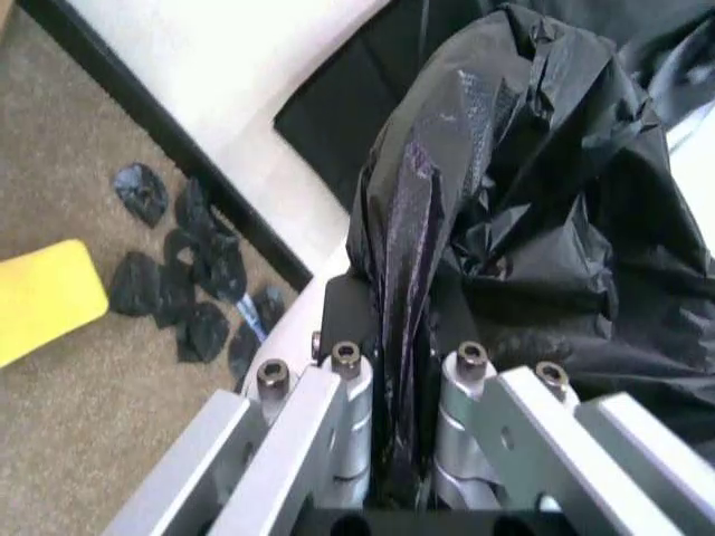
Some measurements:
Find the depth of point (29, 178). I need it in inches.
roughly 14.6 inches
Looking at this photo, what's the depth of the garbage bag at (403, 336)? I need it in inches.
roughly 3.8 inches
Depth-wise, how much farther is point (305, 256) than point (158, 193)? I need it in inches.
roughly 4.3 inches
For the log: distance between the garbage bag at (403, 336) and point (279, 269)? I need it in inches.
roughly 20.8 inches
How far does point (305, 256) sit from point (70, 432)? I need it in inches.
roughly 13.1 inches
